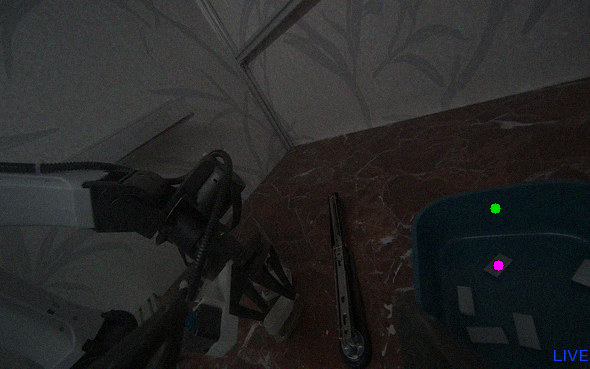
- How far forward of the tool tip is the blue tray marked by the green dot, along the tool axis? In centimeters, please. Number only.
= 13.8
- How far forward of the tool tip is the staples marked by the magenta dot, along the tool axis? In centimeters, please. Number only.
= 10.3
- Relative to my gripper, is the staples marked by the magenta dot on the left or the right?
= right
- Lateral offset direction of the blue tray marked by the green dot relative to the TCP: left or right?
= right
